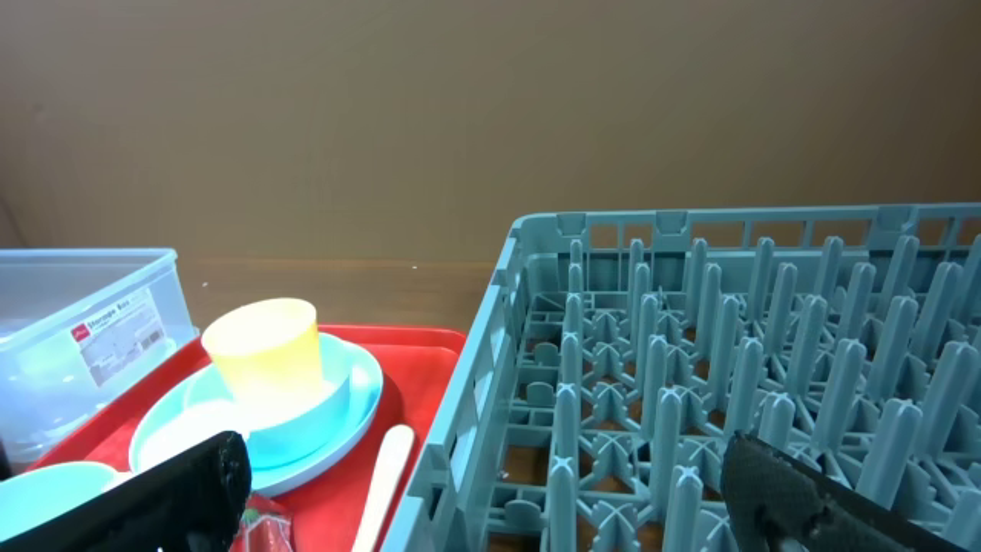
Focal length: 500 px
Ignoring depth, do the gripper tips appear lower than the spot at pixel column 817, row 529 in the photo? no
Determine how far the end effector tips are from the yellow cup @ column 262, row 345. 28.8 centimetres
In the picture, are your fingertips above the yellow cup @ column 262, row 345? no
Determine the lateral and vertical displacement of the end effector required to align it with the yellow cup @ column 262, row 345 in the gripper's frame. 15.4 centimetres left and 11.4 centimetres down
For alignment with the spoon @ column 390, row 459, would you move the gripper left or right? left
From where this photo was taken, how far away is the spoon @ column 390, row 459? 34.2 centimetres
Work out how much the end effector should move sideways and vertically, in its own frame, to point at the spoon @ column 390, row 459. 6.7 centimetres left and 18.7 centimetres down
